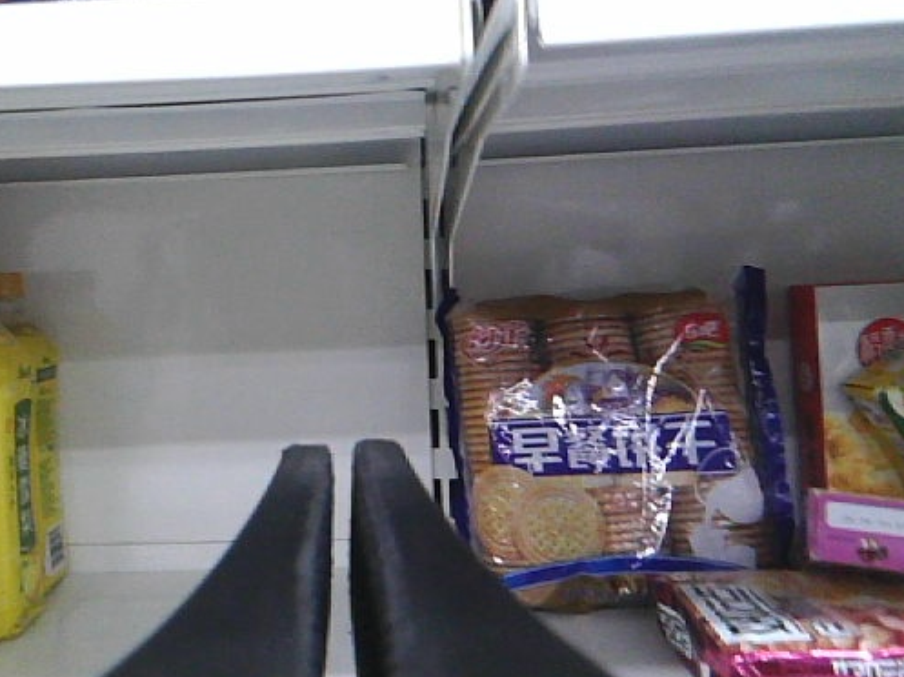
The physical width of the biscuit bag at 610,459 comes out to 171mm.
